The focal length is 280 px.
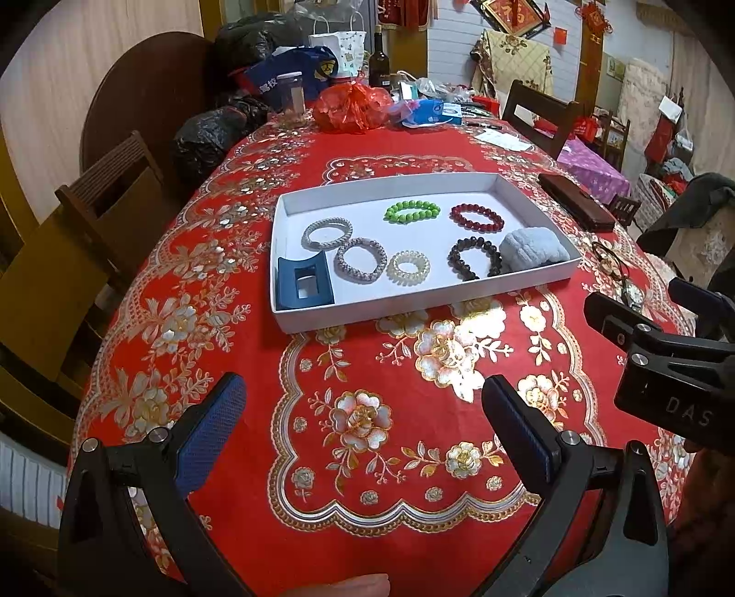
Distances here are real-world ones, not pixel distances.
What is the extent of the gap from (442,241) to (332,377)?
20.3 cm

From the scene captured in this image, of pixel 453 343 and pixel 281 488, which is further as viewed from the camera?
pixel 453 343

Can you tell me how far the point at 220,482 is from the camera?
0.16m

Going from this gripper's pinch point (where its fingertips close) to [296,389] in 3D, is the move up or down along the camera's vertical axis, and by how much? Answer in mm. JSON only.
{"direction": "down", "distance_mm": 37}

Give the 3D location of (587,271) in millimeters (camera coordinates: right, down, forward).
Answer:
(294, -38, 285)

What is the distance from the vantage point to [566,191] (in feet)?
1.27

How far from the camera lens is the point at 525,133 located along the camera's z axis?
73.6 centimetres

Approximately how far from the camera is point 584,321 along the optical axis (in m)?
0.24

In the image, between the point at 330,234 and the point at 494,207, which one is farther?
the point at 494,207

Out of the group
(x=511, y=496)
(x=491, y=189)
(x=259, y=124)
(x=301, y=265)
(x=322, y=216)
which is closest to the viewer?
(x=511, y=496)

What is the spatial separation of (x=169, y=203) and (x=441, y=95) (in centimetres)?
104.3

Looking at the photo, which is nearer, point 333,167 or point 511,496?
point 511,496

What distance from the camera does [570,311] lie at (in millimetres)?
249

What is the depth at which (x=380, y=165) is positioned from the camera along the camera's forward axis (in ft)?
1.57

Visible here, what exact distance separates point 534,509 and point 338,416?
172mm

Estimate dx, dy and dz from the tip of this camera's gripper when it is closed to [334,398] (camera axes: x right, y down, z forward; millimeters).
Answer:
(-23, 41, 81)

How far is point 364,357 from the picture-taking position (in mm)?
234

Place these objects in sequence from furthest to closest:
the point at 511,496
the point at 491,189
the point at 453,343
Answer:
the point at 491,189, the point at 453,343, the point at 511,496

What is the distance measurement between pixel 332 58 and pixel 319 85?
108 mm

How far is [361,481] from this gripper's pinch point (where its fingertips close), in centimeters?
9.9

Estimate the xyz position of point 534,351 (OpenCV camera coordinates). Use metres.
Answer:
(0.158, 0.047, 0.224)

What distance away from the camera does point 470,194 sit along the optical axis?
39.7 centimetres

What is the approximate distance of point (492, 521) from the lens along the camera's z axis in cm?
13.8

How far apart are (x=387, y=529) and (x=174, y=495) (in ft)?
0.53

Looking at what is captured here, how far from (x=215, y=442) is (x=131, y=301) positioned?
34.8 centimetres

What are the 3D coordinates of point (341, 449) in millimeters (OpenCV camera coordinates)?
(-16, 108, 185)

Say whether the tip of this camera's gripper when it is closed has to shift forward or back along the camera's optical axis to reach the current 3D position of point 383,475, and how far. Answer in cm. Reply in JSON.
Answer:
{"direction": "forward", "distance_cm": 4.1}
